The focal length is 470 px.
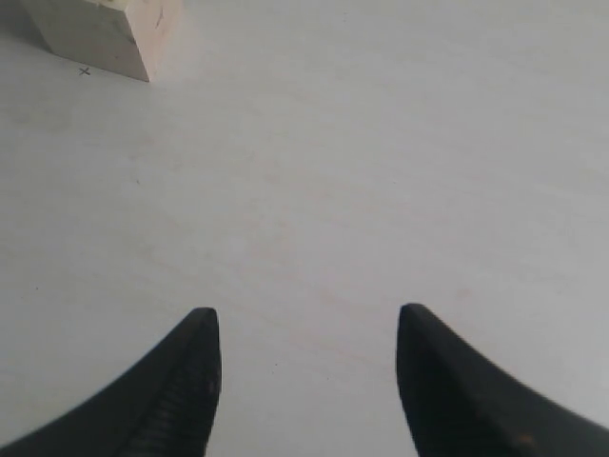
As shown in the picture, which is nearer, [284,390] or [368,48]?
[284,390]

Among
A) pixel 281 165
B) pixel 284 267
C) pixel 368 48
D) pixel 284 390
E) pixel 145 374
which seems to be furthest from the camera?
pixel 368 48

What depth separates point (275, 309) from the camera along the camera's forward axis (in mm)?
334

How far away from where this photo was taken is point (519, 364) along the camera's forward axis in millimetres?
340

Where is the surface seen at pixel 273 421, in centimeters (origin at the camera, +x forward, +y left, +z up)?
(31.1, 1.9, -13.9)

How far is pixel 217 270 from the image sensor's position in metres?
0.338

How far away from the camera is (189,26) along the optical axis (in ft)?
1.317

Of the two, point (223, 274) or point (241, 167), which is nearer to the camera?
point (223, 274)

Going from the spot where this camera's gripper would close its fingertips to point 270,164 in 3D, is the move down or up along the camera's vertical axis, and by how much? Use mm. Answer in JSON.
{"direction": "up", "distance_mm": 70}

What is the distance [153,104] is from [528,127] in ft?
1.029

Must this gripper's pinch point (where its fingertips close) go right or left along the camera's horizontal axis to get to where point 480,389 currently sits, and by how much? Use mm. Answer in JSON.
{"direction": "right", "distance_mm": 28}

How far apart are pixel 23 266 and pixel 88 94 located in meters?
0.139

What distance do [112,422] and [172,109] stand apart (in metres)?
0.334

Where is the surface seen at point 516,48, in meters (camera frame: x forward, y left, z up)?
(0.431, -0.194, 0.147)

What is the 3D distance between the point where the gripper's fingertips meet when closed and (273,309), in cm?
21.8

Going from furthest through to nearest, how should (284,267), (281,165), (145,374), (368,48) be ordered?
(368,48) → (281,165) → (284,267) → (145,374)

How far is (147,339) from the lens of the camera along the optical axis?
0.319 meters

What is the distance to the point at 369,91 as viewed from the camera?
0.400 meters

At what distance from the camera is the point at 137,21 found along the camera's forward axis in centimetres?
32.6

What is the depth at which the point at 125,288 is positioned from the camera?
328 millimetres

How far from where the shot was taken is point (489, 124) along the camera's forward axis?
402 mm

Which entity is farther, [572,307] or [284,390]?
[572,307]

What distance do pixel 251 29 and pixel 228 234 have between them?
7.24 inches

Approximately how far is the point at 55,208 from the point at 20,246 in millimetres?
34

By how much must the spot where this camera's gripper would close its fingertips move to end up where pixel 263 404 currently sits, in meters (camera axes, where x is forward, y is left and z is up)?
(0.194, 0.028, -0.095)

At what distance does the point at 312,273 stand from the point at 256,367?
75 millimetres

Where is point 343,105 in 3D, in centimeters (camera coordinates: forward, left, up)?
(39.3, -3.4, 8.8)
